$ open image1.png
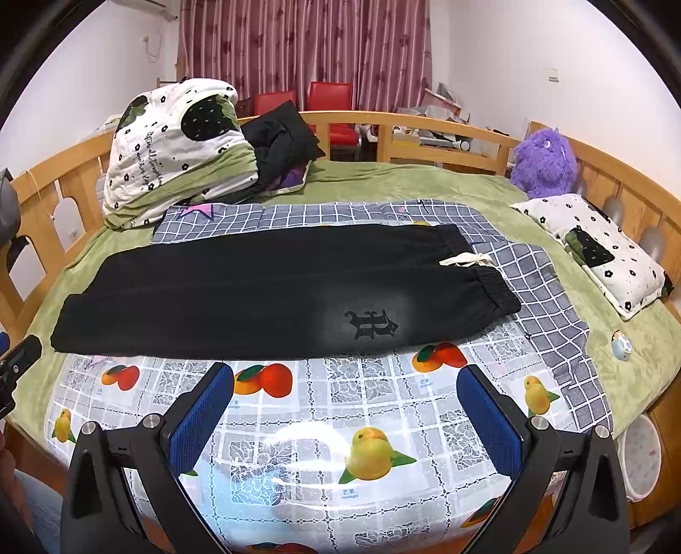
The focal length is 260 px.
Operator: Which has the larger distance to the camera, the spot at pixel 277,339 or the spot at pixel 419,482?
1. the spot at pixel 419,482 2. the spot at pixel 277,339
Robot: 2
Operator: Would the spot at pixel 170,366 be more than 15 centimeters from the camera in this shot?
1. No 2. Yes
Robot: 2
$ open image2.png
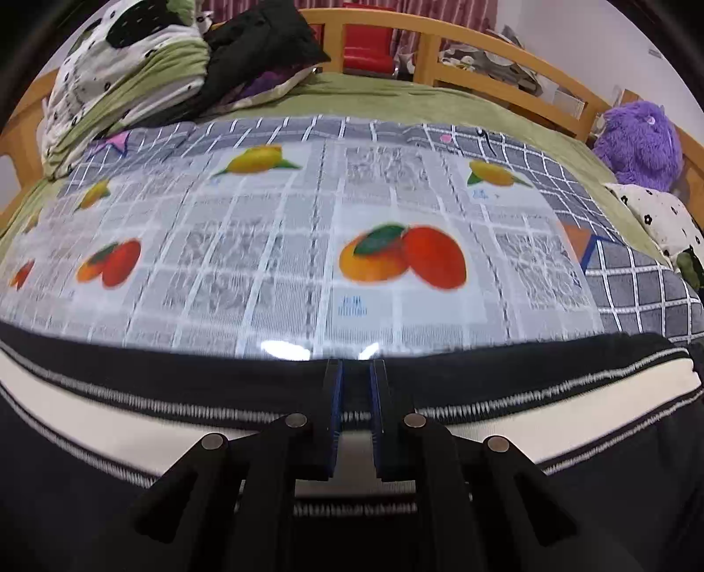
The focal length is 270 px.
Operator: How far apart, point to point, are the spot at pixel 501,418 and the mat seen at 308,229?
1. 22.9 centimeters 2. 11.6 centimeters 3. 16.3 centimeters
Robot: 3
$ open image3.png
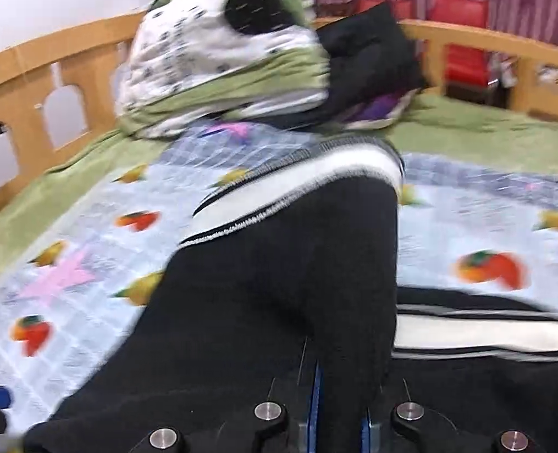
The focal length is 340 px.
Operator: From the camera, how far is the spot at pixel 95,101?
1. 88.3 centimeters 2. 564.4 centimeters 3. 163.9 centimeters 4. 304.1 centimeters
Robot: 1
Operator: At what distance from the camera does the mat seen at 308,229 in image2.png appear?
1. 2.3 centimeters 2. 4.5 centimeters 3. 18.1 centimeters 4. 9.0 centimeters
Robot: 3
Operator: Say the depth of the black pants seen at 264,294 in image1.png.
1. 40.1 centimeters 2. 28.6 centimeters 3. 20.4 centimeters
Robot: 1
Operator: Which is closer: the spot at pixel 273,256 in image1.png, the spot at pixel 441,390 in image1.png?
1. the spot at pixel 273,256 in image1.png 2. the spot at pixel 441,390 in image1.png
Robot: 2
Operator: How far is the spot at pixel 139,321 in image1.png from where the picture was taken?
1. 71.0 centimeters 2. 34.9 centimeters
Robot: 2
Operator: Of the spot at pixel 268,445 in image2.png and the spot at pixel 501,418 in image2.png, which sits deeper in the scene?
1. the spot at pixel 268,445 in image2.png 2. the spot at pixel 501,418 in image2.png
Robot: 2
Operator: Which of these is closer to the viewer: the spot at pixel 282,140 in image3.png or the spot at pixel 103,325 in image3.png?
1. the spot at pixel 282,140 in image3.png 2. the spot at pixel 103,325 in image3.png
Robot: 2
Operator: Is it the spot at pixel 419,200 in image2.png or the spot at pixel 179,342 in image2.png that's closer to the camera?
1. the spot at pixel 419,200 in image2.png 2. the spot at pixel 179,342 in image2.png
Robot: 2
